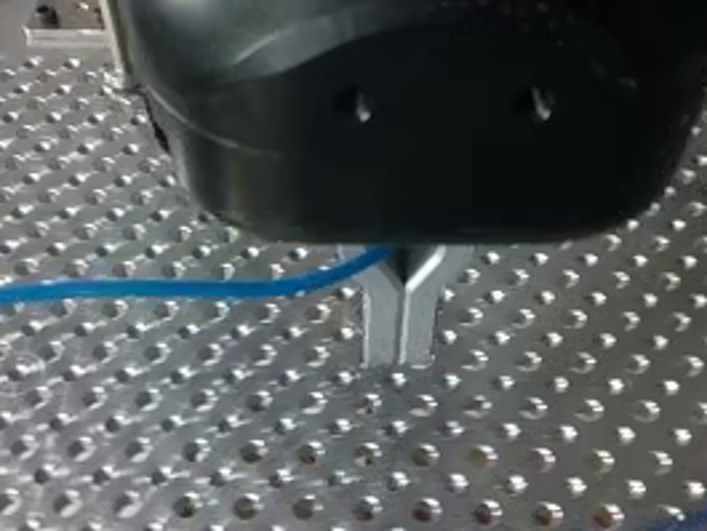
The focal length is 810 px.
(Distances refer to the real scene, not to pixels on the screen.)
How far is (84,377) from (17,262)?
0.07 metres

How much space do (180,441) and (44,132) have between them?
0.18 metres

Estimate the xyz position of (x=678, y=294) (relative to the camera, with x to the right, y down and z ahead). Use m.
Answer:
(0.130, 0.012, 0.327)

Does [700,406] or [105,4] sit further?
[105,4]

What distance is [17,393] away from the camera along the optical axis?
29.3 centimetres

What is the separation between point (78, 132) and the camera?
380 millimetres

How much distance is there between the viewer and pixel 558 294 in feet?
1.07

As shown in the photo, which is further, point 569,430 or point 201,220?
point 201,220

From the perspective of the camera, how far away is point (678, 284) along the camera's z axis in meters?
0.33

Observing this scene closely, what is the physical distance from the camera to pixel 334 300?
1.057 ft

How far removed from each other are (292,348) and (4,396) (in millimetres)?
106

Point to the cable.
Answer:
(30, 297)

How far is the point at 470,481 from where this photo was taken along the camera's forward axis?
27.5 cm

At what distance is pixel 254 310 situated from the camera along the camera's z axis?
319 millimetres

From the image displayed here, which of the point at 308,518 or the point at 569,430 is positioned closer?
the point at 308,518

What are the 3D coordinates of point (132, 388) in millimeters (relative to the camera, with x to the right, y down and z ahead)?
(-81, 45, 295)

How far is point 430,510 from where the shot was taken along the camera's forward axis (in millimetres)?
271

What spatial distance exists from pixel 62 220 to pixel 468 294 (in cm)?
17.4
